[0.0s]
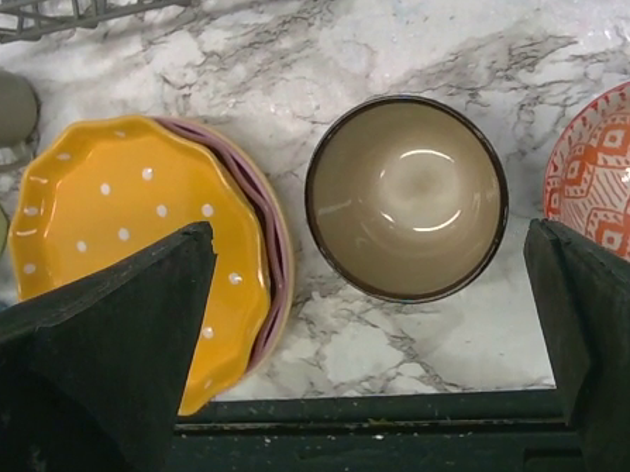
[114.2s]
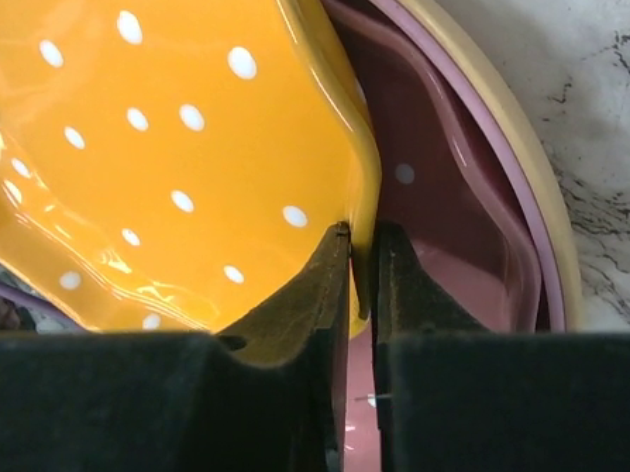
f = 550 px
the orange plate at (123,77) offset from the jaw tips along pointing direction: 4.0 cm
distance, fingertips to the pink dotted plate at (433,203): 1.9 cm
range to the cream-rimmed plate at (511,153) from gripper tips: 5.0 cm
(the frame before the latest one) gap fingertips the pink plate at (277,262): 21.0 cm
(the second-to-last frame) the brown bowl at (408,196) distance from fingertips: 20.9 cm
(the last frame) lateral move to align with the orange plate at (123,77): left 7.2 cm
